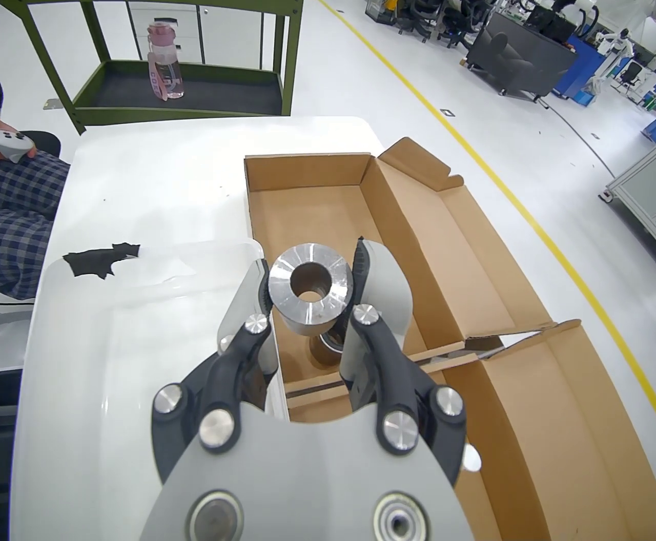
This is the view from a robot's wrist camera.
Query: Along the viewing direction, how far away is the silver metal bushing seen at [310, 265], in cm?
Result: That's 11.9 cm.
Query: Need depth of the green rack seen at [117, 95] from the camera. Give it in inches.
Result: Around 30.8 in.
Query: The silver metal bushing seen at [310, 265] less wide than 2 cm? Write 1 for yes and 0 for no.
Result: 0
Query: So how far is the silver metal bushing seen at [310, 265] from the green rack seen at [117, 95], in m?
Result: roughly 1.100 m
